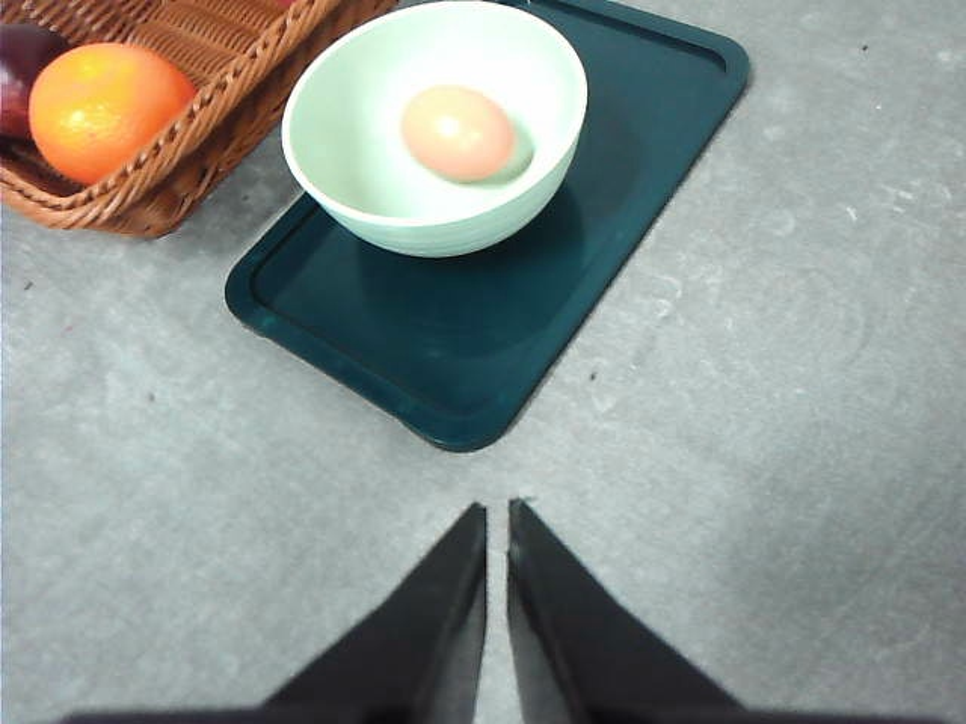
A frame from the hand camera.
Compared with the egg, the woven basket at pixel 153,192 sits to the left in the photo.
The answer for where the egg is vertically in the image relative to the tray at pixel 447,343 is up.
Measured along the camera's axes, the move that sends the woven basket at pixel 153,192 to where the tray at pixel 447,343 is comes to 140 mm to the right, 72 mm down and 14 mm back.
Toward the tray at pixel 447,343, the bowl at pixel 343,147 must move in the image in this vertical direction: down.
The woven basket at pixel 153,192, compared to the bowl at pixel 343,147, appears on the left side in the image.
